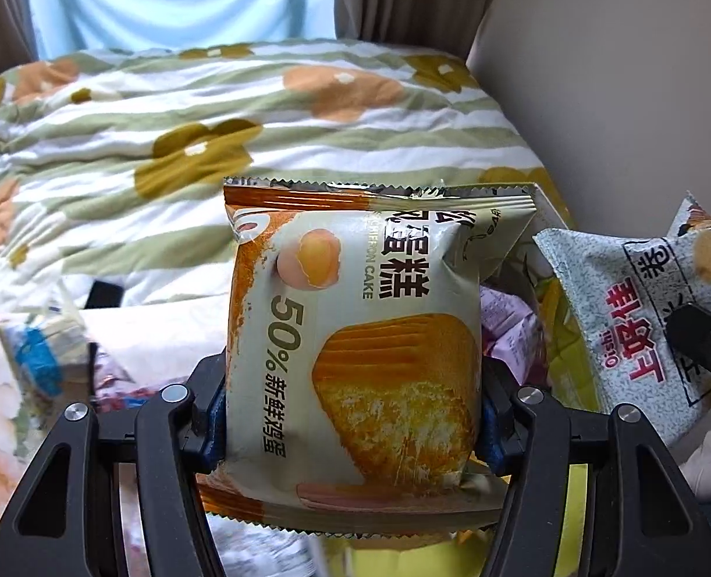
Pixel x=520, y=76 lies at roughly 90.2 cm from the camera.
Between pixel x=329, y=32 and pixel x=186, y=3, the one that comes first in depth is pixel x=186, y=3.
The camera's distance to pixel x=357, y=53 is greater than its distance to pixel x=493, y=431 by 87.1 cm.
